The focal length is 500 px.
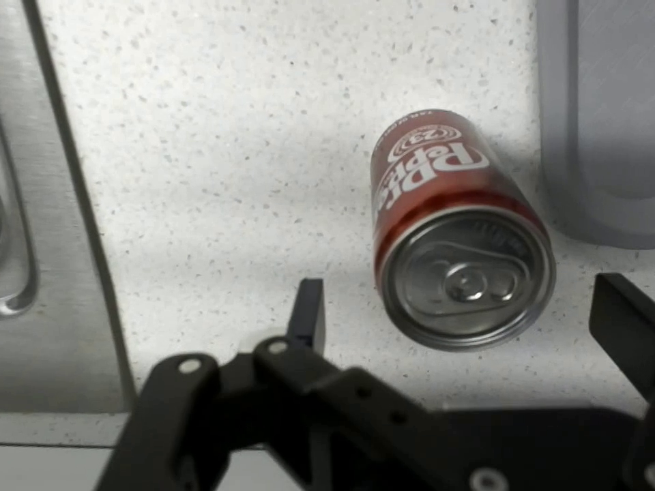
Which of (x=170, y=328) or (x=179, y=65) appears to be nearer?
(x=179, y=65)

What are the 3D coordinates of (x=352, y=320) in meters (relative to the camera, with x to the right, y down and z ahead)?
(0.015, 0.044, 0.292)

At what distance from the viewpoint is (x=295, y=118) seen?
0.235 metres

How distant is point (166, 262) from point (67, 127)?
0.082 m

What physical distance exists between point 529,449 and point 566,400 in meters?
0.270

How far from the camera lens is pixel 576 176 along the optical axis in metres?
0.230

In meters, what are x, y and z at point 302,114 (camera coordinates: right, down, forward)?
(-0.011, -0.061, 0.233)

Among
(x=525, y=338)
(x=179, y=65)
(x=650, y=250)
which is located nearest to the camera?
(x=179, y=65)

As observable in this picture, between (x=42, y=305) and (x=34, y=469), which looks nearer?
(x=42, y=305)

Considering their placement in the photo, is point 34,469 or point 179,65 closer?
point 179,65

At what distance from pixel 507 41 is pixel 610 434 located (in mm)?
178

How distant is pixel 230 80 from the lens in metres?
0.228

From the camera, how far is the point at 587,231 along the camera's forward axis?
0.237 metres

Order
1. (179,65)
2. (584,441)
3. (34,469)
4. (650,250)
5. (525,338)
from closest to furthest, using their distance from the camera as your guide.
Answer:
(584,441) < (179,65) < (650,250) < (525,338) < (34,469)

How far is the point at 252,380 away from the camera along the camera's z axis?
0.367ft

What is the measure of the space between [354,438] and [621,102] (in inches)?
8.21

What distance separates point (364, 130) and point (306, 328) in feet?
0.442

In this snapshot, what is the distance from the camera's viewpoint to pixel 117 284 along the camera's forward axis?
11.43 inches

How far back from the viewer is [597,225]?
9.24 inches

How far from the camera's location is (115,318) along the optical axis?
301mm

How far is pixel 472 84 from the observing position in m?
0.220

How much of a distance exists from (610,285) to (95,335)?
27.8cm

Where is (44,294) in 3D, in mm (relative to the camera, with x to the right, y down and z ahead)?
(-158, 27, 293)
